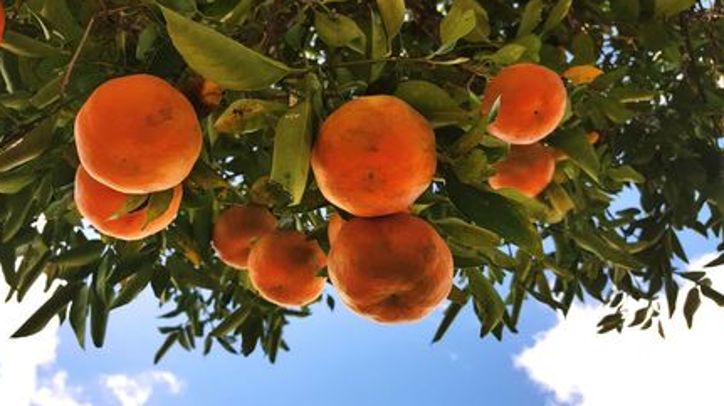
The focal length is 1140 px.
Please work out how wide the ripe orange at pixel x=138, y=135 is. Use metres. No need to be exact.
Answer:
0.07 m.
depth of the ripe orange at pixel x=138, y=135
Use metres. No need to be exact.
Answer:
0.65 m.
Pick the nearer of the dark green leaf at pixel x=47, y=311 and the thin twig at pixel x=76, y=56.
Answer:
The thin twig.
